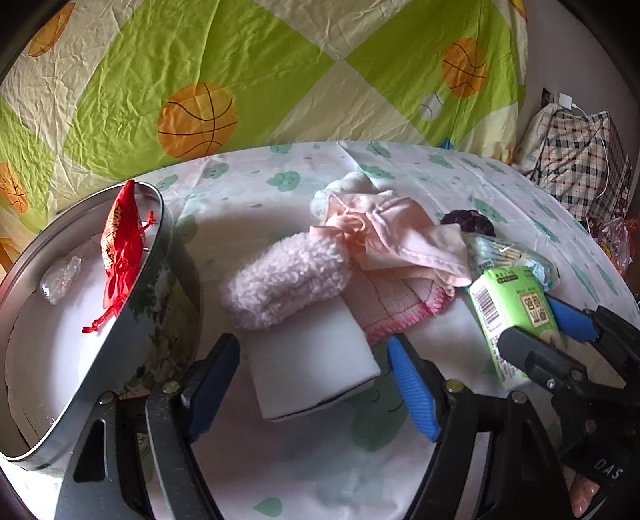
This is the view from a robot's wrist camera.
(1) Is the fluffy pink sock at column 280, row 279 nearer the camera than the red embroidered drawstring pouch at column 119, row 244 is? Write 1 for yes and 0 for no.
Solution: 1
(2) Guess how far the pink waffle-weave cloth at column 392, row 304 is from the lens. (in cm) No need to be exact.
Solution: 15 centimeters
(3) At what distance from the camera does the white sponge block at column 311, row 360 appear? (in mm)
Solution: 107 millimeters
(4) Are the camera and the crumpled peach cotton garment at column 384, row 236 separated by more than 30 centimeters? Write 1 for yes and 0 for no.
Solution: 0
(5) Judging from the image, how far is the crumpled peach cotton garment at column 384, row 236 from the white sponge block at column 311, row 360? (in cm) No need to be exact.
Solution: 7 centimeters
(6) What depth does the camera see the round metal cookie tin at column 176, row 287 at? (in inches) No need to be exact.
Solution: 5 inches
